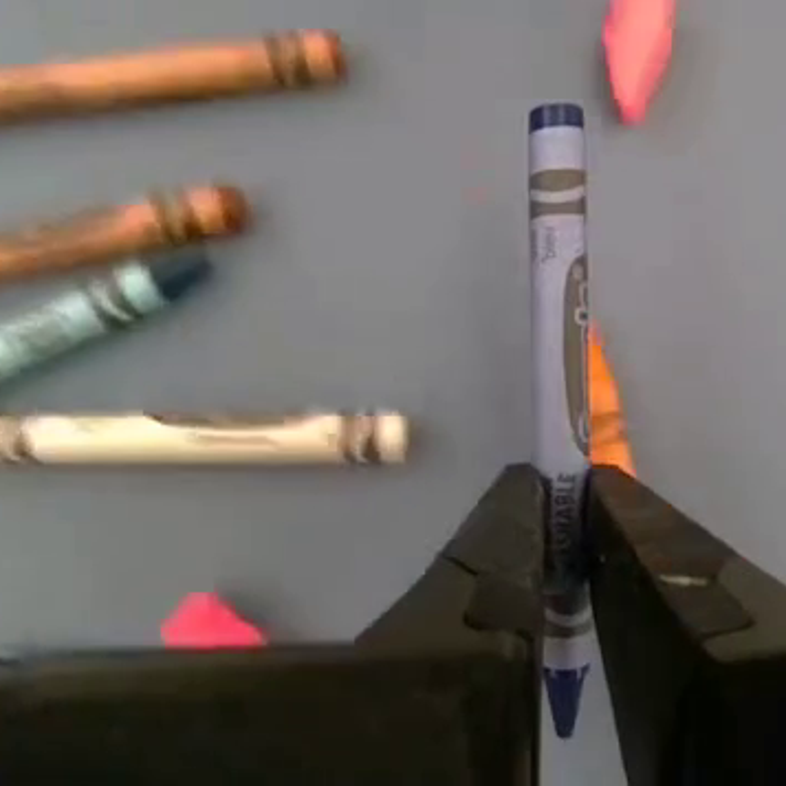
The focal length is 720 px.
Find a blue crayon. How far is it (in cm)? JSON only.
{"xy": [555, 117], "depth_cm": 10.1}
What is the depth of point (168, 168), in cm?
13.4
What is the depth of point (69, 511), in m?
0.13
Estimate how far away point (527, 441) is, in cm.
13.3
